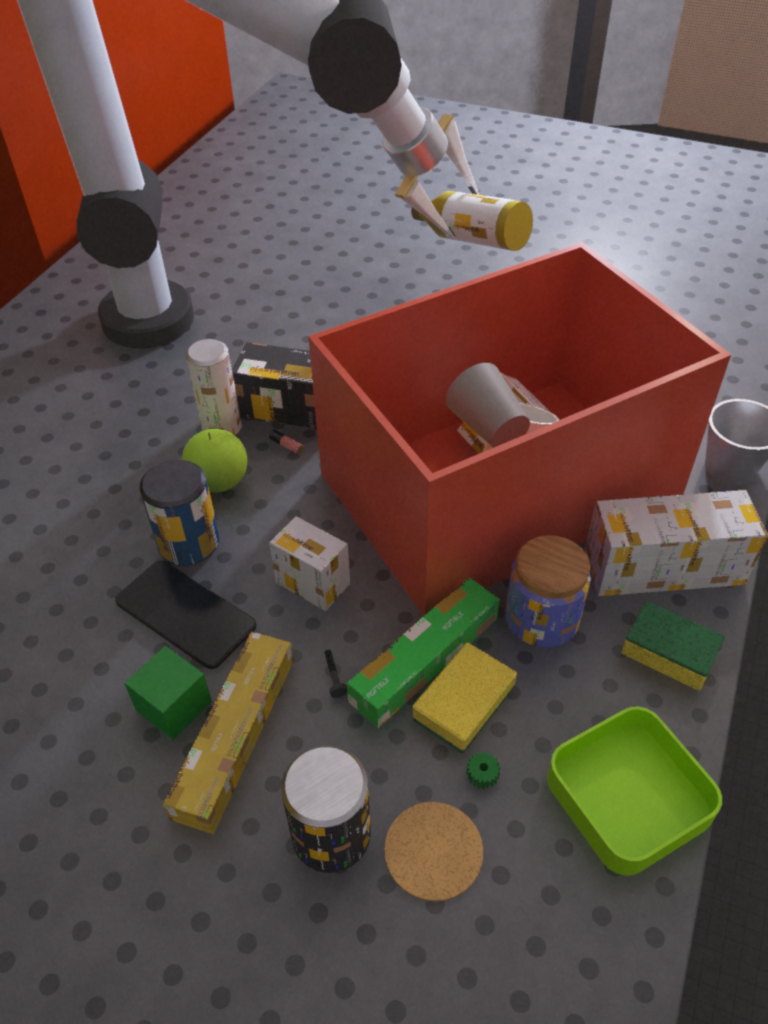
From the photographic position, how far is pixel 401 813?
0.855m

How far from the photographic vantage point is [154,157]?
73.93 inches

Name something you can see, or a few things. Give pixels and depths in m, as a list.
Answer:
- tray (633,790): 0.869 m
- cup (739,430): 1.159 m

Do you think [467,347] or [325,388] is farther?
[467,347]

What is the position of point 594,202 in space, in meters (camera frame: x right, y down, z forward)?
(0.377, -0.555, 1.612)

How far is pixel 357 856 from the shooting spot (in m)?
0.816

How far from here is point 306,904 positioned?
804 millimetres

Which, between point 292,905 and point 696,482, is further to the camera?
point 696,482

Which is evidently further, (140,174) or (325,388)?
(140,174)

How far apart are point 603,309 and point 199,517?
557mm

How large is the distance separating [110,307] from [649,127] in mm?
3042

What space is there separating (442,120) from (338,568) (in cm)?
64.5

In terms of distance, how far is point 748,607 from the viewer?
3.330ft

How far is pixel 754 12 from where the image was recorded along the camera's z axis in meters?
3.279

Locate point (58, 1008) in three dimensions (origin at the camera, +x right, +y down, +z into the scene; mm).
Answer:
(-272, 414, 751)

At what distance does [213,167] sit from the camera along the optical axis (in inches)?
67.63

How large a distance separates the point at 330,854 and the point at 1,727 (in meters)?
0.382

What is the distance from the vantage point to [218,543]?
3.552 feet
